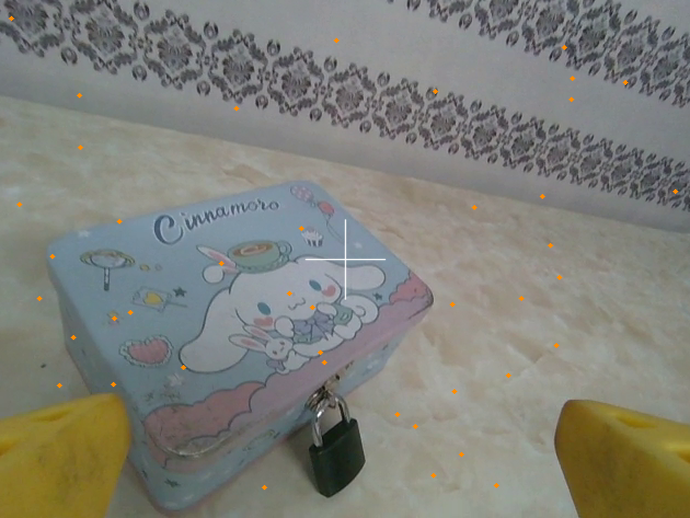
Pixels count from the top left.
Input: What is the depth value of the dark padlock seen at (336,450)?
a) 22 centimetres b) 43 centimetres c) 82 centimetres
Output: a) 22 centimetres
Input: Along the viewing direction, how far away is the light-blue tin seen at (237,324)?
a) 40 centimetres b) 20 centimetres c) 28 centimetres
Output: b) 20 centimetres
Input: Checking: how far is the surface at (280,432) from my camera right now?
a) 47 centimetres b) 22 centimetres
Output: b) 22 centimetres
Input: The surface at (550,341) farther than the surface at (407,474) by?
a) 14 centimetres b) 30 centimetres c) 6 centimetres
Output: a) 14 centimetres
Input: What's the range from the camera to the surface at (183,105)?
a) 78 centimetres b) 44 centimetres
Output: b) 44 centimetres
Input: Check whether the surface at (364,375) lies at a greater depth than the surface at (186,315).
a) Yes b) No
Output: a) Yes
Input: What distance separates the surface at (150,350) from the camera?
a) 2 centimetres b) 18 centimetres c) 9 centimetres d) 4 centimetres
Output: b) 18 centimetres
